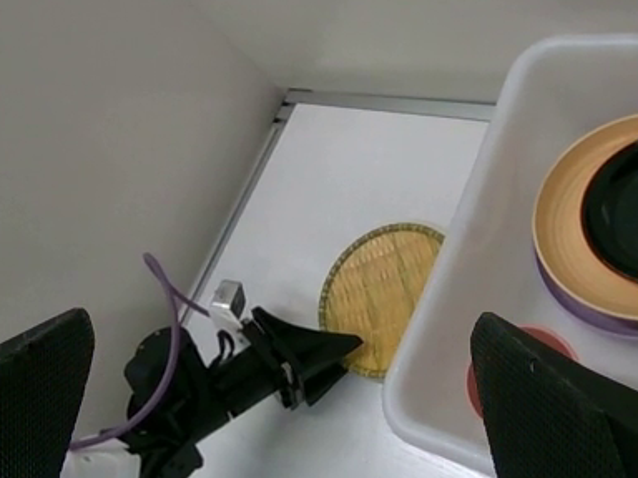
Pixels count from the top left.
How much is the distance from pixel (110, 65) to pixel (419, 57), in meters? It comes to 0.377 m.
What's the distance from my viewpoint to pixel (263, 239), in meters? Roughly 0.880 m.
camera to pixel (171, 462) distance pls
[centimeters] Close to 60.1 cm.
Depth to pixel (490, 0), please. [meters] Estimated at 0.616 m.
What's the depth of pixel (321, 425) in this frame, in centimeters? Around 71.1 cm.
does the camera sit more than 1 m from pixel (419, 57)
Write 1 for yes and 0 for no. 0
